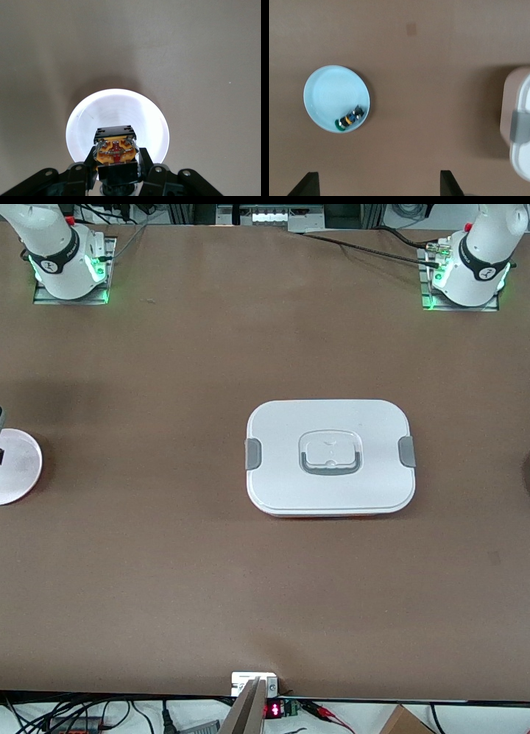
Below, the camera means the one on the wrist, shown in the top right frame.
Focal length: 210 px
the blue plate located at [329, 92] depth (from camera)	22 inches
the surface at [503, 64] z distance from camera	20 inches
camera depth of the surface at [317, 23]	20 inches
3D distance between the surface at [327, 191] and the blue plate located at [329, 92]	13 inches
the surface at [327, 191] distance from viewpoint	25 inches
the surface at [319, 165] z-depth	24 inches
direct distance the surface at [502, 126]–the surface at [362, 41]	16 inches
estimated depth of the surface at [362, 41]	20 inches
